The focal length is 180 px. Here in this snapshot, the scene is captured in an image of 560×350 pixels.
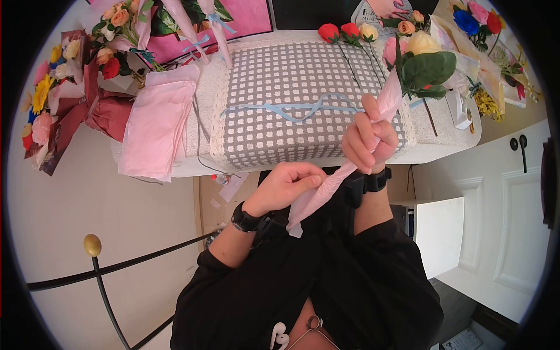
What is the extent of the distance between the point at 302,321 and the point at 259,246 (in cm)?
23.7

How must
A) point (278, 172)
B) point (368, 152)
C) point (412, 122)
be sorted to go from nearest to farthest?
1. point (368, 152)
2. point (278, 172)
3. point (412, 122)

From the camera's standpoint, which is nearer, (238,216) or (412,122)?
(238,216)

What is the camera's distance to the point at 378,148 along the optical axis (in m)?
0.23

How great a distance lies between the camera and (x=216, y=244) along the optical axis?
33.5 cm

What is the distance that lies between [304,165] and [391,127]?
14.6 cm

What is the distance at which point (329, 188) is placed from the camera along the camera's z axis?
10.78 inches

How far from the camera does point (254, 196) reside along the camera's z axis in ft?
0.96

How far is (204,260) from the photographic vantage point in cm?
34.5

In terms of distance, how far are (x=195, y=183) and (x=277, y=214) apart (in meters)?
1.14

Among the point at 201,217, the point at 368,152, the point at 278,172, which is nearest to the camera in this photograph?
the point at 368,152

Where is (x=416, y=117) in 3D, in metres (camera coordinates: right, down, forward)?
(0.340, -0.168, 0.336)

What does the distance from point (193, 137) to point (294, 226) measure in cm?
30.6

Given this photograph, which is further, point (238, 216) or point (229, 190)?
point (229, 190)

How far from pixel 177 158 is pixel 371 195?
42.4cm

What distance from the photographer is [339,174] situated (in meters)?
0.26

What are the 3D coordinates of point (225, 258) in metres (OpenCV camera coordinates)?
(-0.113, 0.150, 0.326)

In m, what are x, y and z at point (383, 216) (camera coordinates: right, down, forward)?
(0.198, 0.064, 0.306)

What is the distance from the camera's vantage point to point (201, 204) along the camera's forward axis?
129.2 cm

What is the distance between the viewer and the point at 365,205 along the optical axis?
308mm

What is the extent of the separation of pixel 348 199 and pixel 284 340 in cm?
24.4

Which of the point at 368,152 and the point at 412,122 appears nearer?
the point at 368,152

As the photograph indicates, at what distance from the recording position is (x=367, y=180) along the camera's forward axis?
280 millimetres
